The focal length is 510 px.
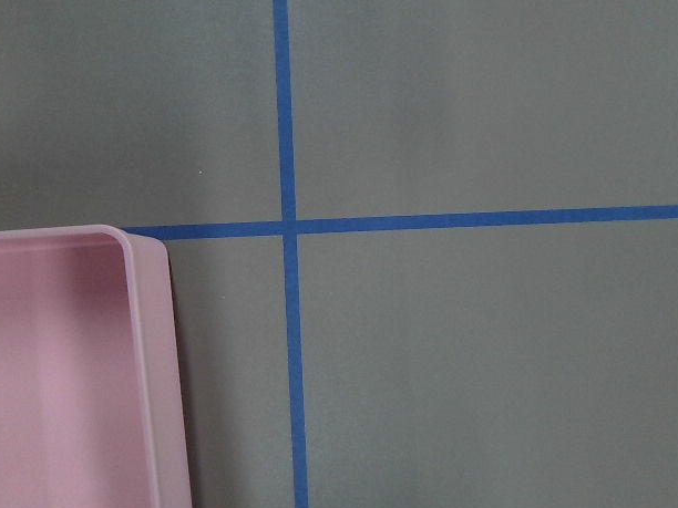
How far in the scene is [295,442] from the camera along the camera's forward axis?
37.7cm

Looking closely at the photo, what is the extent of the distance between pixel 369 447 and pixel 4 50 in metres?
0.378

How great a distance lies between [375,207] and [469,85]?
111 millimetres

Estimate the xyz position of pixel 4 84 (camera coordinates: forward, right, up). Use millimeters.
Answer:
(348, -227, 115)

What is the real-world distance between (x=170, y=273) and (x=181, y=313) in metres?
0.029

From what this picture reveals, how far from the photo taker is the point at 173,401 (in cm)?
33.3

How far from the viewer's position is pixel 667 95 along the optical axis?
0.378 meters

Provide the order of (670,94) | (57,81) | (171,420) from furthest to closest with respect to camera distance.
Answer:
(670,94) → (57,81) → (171,420)

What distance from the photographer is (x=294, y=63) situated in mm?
360

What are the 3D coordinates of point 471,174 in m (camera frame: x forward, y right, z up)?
(0.373, 0.096, 0.058)

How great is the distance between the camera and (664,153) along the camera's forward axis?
0.381m

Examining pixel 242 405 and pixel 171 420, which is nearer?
pixel 171 420

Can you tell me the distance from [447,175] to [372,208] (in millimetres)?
59

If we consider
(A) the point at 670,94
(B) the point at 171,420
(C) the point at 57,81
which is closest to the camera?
(B) the point at 171,420

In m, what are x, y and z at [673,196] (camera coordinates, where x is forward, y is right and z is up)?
(0.384, 0.251, 0.043)

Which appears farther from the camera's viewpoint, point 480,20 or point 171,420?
point 480,20

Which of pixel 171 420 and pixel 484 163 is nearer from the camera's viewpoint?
pixel 171 420

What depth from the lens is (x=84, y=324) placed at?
35.9 cm

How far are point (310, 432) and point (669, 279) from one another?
0.295m

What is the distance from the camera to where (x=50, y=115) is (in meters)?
0.351

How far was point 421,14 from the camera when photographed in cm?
36.4

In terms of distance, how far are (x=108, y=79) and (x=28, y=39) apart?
0.192 feet

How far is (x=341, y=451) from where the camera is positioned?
14.95 inches
